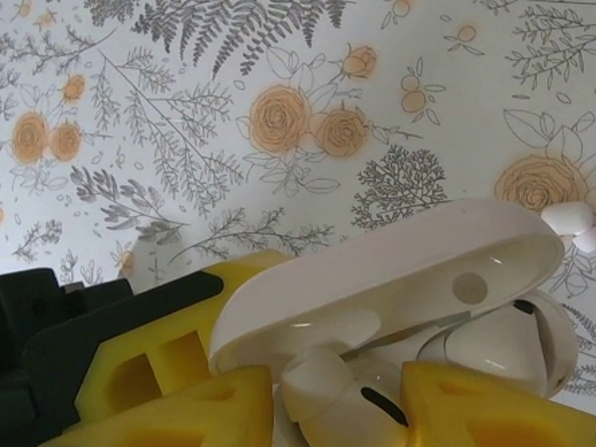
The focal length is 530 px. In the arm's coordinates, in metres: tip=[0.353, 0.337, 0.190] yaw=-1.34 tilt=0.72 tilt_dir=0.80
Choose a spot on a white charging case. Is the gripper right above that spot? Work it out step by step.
White charging case: pixel (400, 258)
Spot straight below the gripper: (336, 389)
Offset right in the image ≈ 0.016 m
Offset up in the image ≈ 0.023 m
Image right, in the arm's axes = (cos(yaw), sin(yaw)) = (cos(-1.34), sin(-1.34)) = (0.229, -0.973)
Image up, in the arm's axes = (-sin(yaw), cos(yaw)) = (0.973, 0.229)
Move = offset right * image right + offset up * image up = 0.016 * (0.229, -0.973) + 0.023 * (0.973, 0.229) = (0.026, -0.010) m
Goal = tip + move = (0.353, 0.337) + (0.026, -0.010) = (0.379, 0.327) m
Distance to move = sqrt(0.026^2 + (-0.010)^2) = 0.028 m
Lined up (within 0.02 m)? 0.028 >= 0.02, so no
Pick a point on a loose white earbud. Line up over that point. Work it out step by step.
Loose white earbud: pixel (572, 220)
Spot straight below the gripper: (336, 389)
Offset right in the image ≈ 0.039 m
Offset up in the image ≈ 0.040 m
Image right, in the arm's axes = (cos(yaw), sin(yaw)) = (cos(-1.34), sin(-1.34)) = (0.229, -0.973)
Image up, in the arm's axes = (-sin(yaw), cos(yaw)) = (0.973, 0.229)
Move = offset right * image right + offset up * image up = 0.039 * (0.229, -0.973) + 0.040 * (0.973, 0.229) = (0.048, -0.029) m
Goal = tip + move = (0.353, 0.337) + (0.048, -0.029) = (0.401, 0.308) m
Distance to move = sqrt(0.048^2 + (-0.029)^2) = 0.056 m
Lined up before the move (within 0.02 m)? 0.056 >= 0.02, so no
